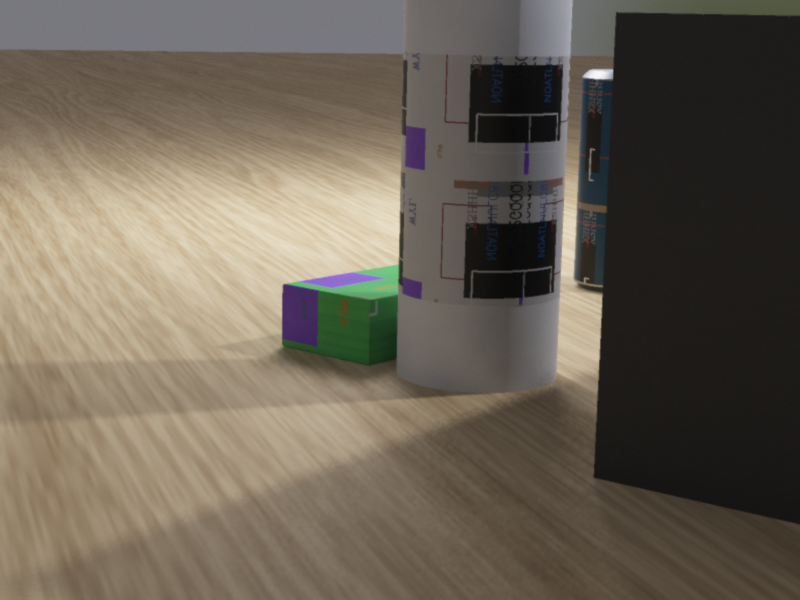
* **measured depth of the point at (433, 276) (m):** 0.681
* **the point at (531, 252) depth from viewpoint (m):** 0.678
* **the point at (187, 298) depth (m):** 0.886
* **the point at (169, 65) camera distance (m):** 4.000
